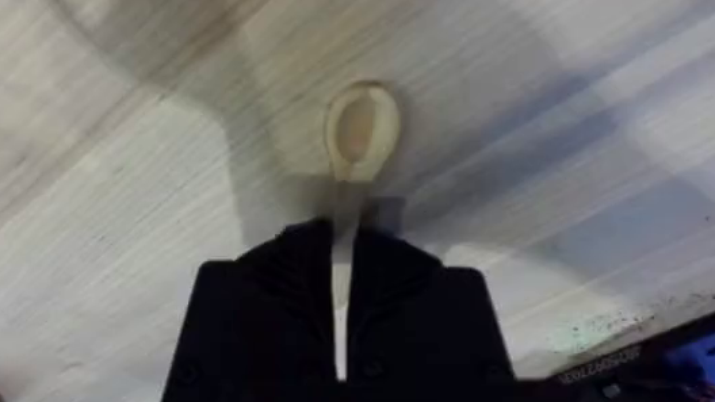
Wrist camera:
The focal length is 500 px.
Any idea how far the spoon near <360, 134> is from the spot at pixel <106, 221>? about 4.3 inches
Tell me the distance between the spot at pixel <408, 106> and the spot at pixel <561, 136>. about 2.3 inches
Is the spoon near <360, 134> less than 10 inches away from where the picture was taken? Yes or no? yes
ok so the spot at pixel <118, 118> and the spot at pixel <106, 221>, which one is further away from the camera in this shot the spot at pixel <106, 221>
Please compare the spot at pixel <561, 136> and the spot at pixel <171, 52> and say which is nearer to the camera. the spot at pixel <171, 52>
